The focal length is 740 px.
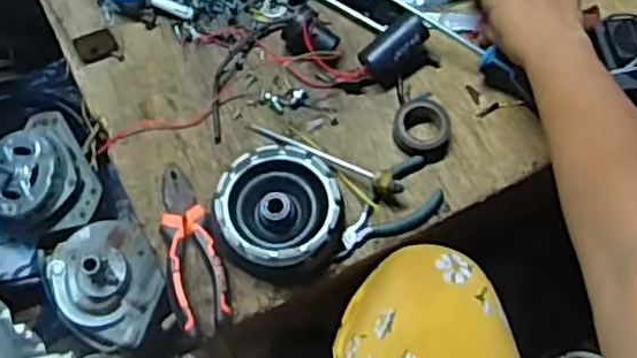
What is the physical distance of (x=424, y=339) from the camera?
58.1 centimetres

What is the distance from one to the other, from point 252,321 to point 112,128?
1.019 ft

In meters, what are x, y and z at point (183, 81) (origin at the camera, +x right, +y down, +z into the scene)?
(-0.130, -0.094, 0.702)

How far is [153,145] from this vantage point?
66.6cm

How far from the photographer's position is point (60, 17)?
69.9 centimetres

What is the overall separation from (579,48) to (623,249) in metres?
0.199

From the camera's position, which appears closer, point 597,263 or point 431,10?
point 597,263

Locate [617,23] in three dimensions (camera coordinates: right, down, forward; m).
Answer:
(0.271, -0.141, 0.668)

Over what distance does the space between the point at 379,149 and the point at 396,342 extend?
177 mm

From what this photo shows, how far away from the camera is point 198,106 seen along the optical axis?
685 mm

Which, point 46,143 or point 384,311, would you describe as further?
point 46,143

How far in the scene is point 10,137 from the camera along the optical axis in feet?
3.086

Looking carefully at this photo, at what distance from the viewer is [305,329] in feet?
2.831

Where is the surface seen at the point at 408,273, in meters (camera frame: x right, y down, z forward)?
(0.073, 0.076, 0.609)

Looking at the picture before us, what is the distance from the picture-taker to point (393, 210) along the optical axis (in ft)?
2.110

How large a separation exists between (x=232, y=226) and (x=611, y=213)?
0.949 feet

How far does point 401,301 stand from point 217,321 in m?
0.148

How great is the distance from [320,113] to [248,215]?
0.415 ft

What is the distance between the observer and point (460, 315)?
0.586m

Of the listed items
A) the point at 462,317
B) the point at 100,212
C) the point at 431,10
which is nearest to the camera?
the point at 462,317

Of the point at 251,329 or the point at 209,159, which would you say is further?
the point at 251,329

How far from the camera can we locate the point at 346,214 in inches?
25.63

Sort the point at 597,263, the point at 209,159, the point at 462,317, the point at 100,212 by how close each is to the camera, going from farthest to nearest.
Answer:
the point at 100,212 > the point at 209,159 > the point at 462,317 > the point at 597,263
